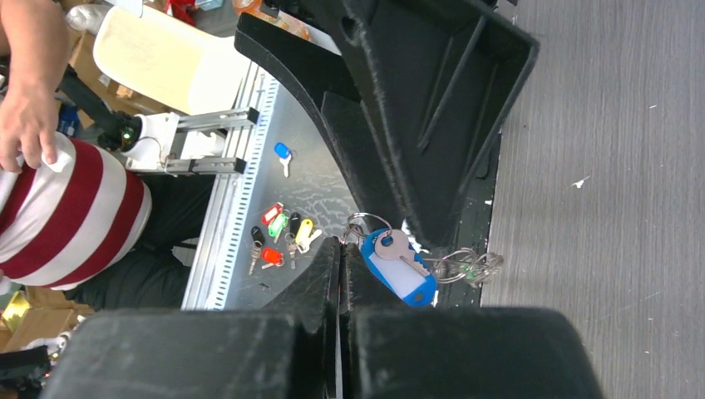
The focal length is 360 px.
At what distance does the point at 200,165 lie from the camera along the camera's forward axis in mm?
808

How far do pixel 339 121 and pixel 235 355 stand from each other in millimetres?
142

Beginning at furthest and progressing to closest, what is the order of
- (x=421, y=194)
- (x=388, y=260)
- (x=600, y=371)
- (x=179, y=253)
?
(x=179, y=253), (x=600, y=371), (x=388, y=260), (x=421, y=194)

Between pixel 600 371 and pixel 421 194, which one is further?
pixel 600 371

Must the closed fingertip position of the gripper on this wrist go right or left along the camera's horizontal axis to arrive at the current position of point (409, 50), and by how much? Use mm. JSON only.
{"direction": "right", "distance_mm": 23}

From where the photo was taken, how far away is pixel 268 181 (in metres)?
0.719

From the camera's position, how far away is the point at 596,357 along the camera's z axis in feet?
1.300

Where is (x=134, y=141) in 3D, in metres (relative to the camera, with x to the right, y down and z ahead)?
(-0.516, -0.150, 0.862)

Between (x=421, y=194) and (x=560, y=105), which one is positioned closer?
(x=421, y=194)

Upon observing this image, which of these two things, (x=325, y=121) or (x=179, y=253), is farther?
(x=179, y=253)

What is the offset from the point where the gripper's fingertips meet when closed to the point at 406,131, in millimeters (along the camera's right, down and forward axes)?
(23, -42, -28)

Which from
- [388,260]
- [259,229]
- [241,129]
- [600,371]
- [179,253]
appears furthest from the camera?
[179,253]

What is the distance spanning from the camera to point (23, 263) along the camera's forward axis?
0.719 metres

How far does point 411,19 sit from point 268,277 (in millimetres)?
597

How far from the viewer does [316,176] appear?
0.661m

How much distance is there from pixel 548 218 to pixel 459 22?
0.408 metres

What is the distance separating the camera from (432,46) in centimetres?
12.3

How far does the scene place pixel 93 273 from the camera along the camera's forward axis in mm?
840

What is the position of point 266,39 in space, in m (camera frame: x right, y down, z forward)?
(-0.036, -0.072, 0.156)

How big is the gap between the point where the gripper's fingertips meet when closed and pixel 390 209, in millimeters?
34

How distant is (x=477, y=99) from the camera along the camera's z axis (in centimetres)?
13.2

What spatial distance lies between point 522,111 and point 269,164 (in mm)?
465

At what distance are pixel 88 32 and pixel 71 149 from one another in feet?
7.444

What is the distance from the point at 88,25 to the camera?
2.354 m

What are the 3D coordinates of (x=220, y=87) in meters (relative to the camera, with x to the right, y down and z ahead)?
(-0.539, -0.492, 1.517)

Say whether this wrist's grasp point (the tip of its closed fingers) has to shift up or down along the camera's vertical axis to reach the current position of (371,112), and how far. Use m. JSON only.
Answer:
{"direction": "up", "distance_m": 0.050}

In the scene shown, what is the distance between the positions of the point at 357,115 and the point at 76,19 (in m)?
3.037
